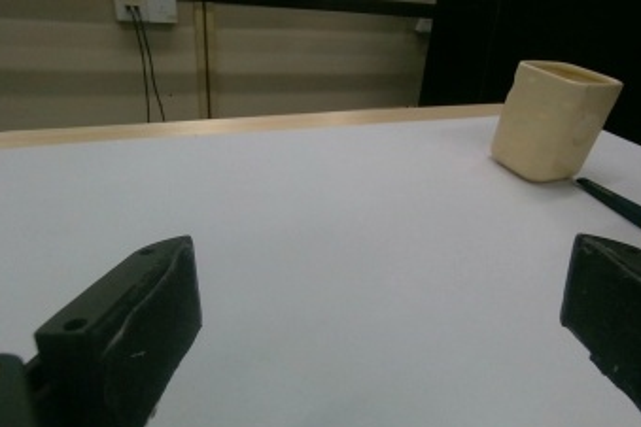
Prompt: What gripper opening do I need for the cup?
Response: approx. 9.5 centimeters

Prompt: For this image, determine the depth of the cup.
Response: approx. 38.8 centimeters

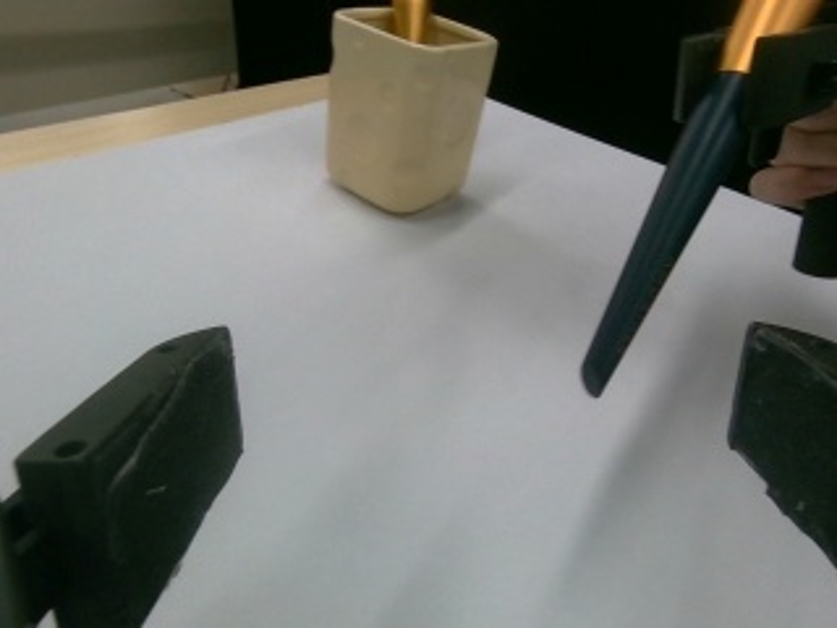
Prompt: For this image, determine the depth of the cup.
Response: approx. 32.2 centimeters

